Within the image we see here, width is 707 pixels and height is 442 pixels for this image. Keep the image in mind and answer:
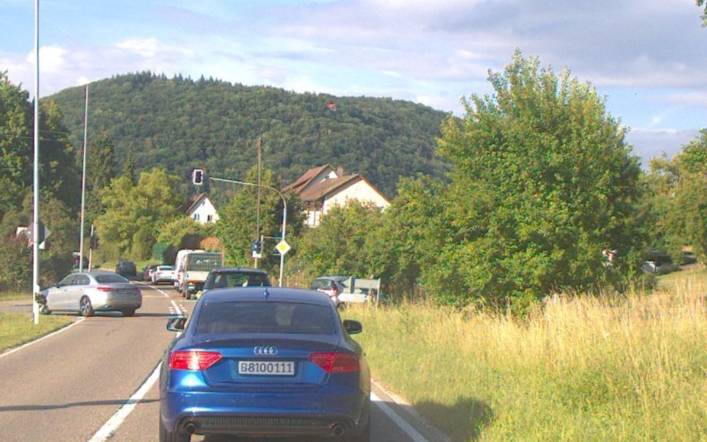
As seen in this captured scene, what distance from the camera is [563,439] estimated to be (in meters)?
9.99

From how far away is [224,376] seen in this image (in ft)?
31.6

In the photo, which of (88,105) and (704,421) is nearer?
(704,421)

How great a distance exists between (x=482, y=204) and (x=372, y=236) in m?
33.3

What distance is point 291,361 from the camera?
9777mm

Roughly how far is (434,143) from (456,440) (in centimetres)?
2013

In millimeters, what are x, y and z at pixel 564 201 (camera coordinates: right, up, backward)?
(5073, 451, -29957)

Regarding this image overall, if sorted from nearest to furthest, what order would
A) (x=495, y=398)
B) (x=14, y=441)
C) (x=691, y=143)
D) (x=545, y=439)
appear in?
(x=545, y=439), (x=14, y=441), (x=495, y=398), (x=691, y=143)

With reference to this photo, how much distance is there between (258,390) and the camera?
960 cm

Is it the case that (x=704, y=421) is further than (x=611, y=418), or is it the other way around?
(x=611, y=418)

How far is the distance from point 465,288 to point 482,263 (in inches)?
34.0

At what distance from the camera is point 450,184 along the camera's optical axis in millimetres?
30497

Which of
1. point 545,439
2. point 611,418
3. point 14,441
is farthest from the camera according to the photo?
point 611,418

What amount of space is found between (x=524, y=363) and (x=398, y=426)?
5529mm

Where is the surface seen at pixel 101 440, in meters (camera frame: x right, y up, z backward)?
(-2.29, -1.90, -11.04)

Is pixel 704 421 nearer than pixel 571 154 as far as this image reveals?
Yes

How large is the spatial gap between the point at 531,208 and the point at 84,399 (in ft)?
54.6

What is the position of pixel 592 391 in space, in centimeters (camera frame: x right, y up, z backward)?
(278, -191, -1450)

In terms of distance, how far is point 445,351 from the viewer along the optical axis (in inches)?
862

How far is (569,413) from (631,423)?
0.99 m

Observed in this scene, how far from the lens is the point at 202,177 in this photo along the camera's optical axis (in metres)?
64.3

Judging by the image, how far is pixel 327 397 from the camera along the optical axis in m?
9.59

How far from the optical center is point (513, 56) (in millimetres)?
31699
